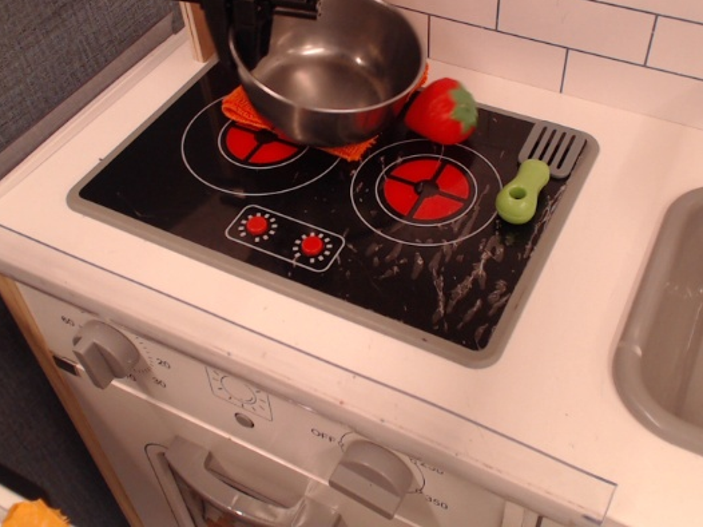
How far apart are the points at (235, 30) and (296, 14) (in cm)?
4.9
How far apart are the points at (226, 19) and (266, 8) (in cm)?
2.7
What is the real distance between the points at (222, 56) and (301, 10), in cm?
6.2
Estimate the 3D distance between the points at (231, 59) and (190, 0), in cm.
4.3
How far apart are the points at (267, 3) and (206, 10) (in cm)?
3.7
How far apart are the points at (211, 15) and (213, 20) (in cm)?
0.3
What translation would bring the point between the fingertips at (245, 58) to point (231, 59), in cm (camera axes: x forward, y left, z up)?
-0.5, 0.7, -0.2
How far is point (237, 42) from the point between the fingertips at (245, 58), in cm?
1.1
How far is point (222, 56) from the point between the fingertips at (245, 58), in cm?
1.7
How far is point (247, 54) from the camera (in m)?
0.499
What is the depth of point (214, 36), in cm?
49.7
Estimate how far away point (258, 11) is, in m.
0.479
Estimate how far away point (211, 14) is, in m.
0.487
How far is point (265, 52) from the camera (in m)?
0.520
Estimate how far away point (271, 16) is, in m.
0.498
